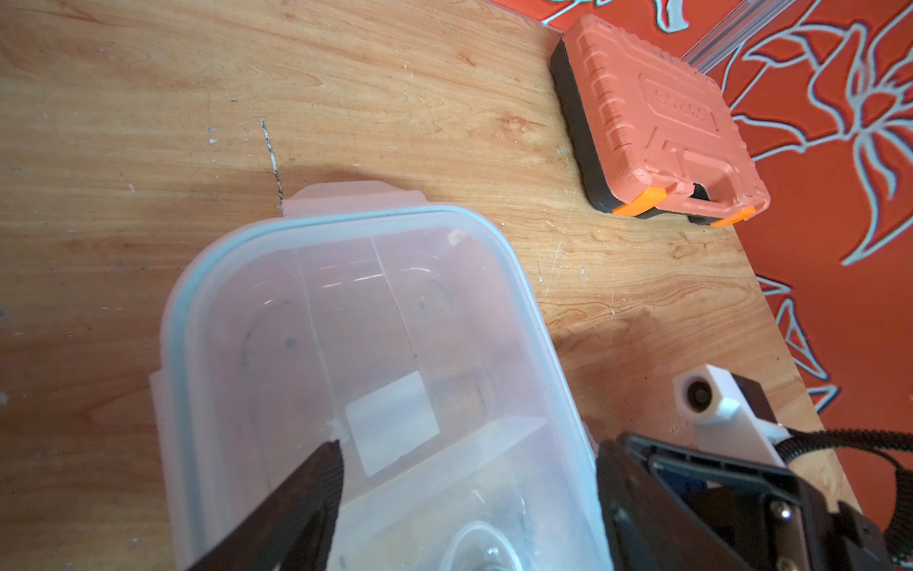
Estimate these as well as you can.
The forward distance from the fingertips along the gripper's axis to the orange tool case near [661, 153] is 24.8 cm.
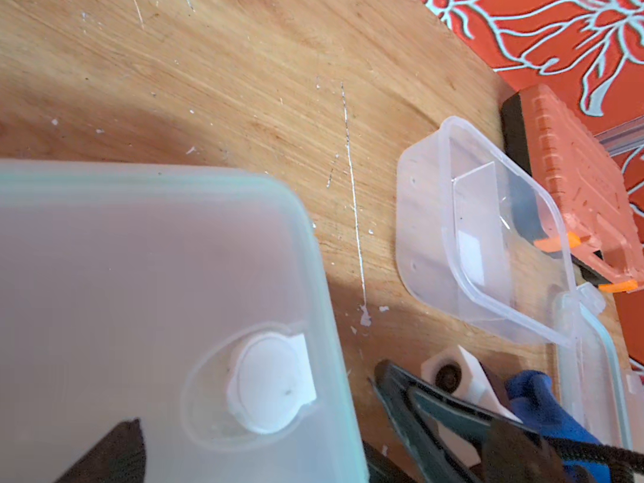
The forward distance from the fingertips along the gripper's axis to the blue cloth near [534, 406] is 14.8 cm.
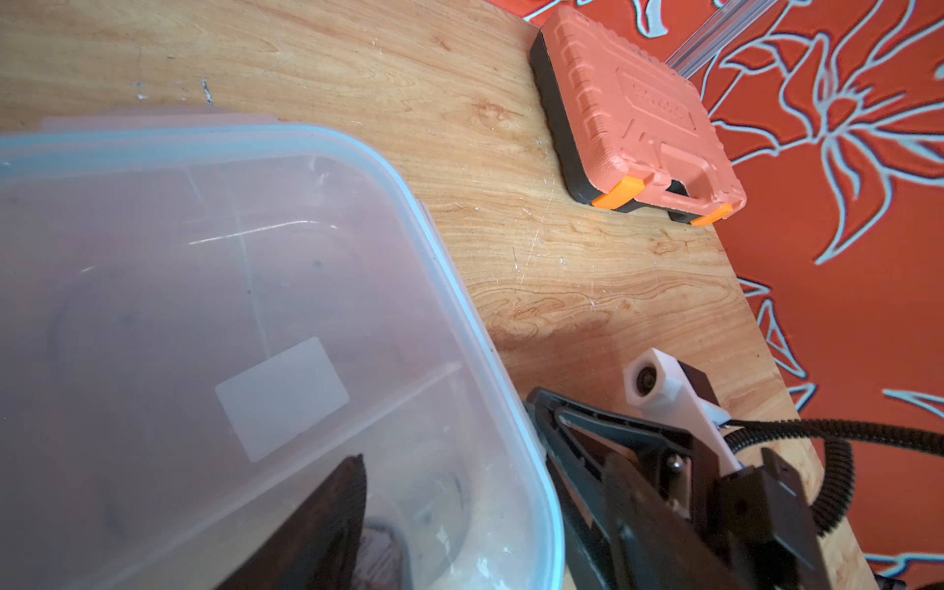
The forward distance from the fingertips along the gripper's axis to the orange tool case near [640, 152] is 25.4 cm.
